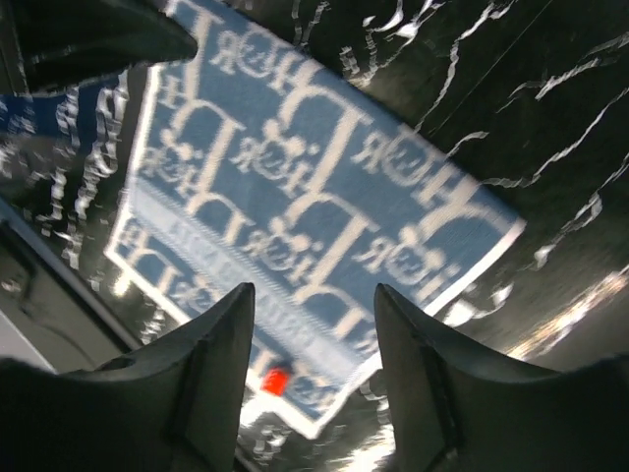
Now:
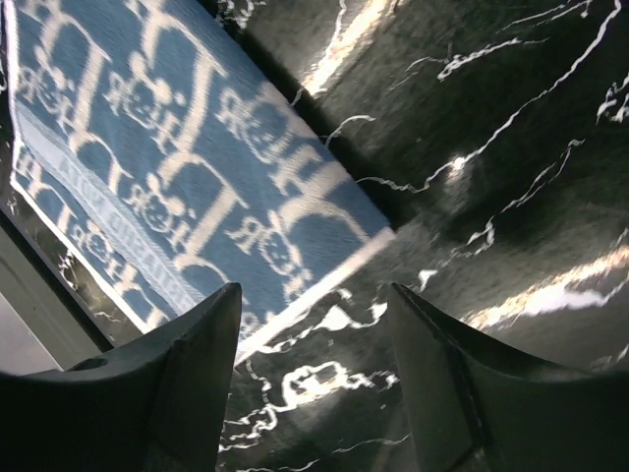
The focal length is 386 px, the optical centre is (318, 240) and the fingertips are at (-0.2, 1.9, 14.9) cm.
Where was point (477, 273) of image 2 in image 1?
[589, 241]
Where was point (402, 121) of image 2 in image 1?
[510, 133]
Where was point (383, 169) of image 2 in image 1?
[498, 173]
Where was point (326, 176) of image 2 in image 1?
[465, 185]
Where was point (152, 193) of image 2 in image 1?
[275, 235]
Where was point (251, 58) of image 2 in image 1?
[382, 107]
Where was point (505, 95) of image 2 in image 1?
[592, 101]
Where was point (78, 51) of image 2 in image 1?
[209, 126]
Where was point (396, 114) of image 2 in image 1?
[505, 129]
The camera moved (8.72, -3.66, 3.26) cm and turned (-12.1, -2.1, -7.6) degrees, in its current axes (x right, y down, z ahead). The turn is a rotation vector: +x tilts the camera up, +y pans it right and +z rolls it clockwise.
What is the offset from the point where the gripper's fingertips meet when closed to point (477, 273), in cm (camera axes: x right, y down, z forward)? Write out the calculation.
Same point in image 1: (589, 241)
Lens distortion: small
With the camera's turn undone = (589, 241) rotated by (12.1, 2.1, 7.6) degrees = (617, 196)
Parallax in x = 617 − 477 = 140 px
Pixels from centre = 617 − 318 = 299 px
Depth = (focal length × move right − pixels from centre × move ahead) ÷ parallax = (386 × 8.72 − 299 × 3.26) ÷ 140 = (3365.92 − 974.74) ÷ 140 = 2391.18 ÷ 140 = 17.1 cm
Right of the camera = (x − centre x) × depth ÷ focal length = (477 − 318) × 17.1 ÷ 386 = 7.0 cm
Down from the camera = (y − centre y) × depth ÷ focal length = (273 − 240) × 17.1 ÷ 386 = 1.5 cm
From the fingertips = (right, down, depth) − fingertips = (7.0, 1.5, 17.1) − (-0.2, 1.9, 14.9) = (7.2, -0.4, 2.2) cm
Between the fingers? no
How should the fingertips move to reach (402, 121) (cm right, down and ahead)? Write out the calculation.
Same point in image 1: (510, 133)
Lens distortion: small
With the camera's turn undone = (510, 133) rotated by (12.1, 2.1, 7.6) degrees = (564, 66)
Parallax in x = 564 − 402 = 162 px
Pixels from centre = 564 − 318 = 246 px
Depth = (focal length × move right − pixels from centre × move ahead) ÷ parallax = (386 × 8.72 − 246 × 3.26) ÷ 162 = (3365.92 − 801.96) ÷ 162 = 2563.96 ÷ 162 = 15.8 cm
Right of the camera = (x − centre x) × depth ÷ focal length = (402 − 318) × 15.8 ÷ 386 = 3.4 cm
Down from the camera = (y − centre y) × depth ÷ focal length = (121 − 240) × 15.8 ÷ 386 = -4.9 cm
From the fingertips = (right, down, depth) − fingertips = (3.4, -4.9, 15.8) − (-0.2, 1.9, 14.9) = (3.6, -6.8, 0.9) cm
Between the fingers? no
